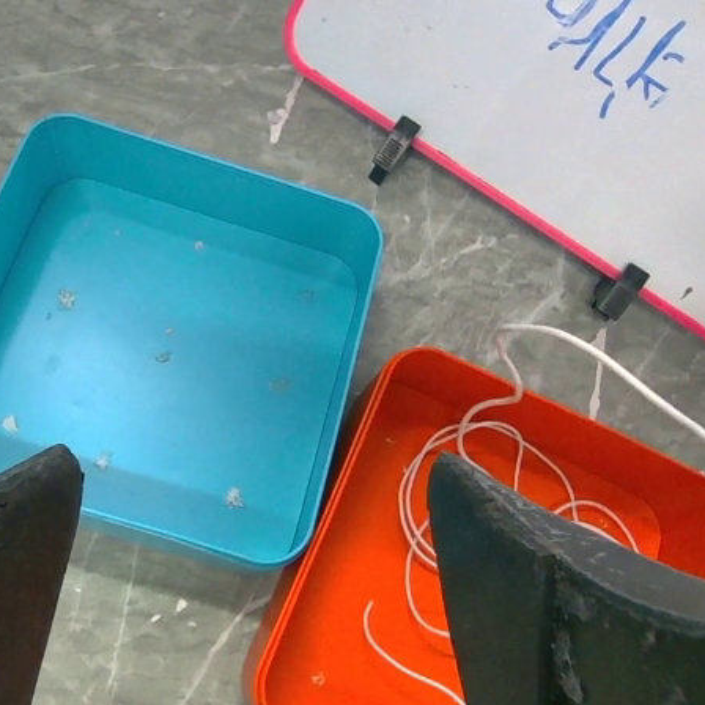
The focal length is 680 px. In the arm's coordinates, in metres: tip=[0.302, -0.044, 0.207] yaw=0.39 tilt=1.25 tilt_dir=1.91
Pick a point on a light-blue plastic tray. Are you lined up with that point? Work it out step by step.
Light-blue plastic tray: at (145, 337)
Going straight down, the gripper lands at: (209, 542)
Gap right in the image ~ -0.036 m
Gap up in the image ~ 0.111 m
Image right, in the arm's axes = (cos(yaw), sin(yaw)) = (cos(0.39), sin(0.39)) = (0.925, 0.380)
Image up, in the arm's axes = (-sin(yaw), cos(yaw)) = (-0.380, 0.925)
Move = gap right * image right + gap up * image up = -0.036 * (0.925, 0.380) + 0.111 * (-0.380, 0.925) = (-0.075, 0.089) m
Target = tip + move = (0.302, -0.044) + (-0.075, 0.089) = (0.227, 0.045) m
Length of the move = sqrt((-0.075)**2 + 0.089**2) = 0.116 m
Lined up (within 0.02 m)? 0.116 >= 0.02, so no
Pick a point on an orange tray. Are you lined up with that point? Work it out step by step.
Orange tray: at (339, 704)
Going straight down, the gripper lands at: (209, 542)
Gap right in the image ~ 0.068 m
Gap up in the image ~ -0.067 m
Image right, in the arm's axes = (cos(yaw), sin(yaw)) = (cos(0.39), sin(0.39)) = (0.925, 0.380)
Image up, in the arm's axes = (-sin(yaw), cos(yaw)) = (-0.380, 0.925)
Move = gap right * image right + gap up * image up = 0.068 * (0.925, 0.380) + (-0.067) * (-0.380, 0.925) = (0.088, -0.036) m
Target = tip + move = (0.302, -0.044) + (0.088, -0.036) = (0.390, -0.080) m
Length of the move = sqrt(0.088**2 + (-0.036)**2) = 0.095 m
Lined up (within 0.02 m)? 0.095 >= 0.02, so no
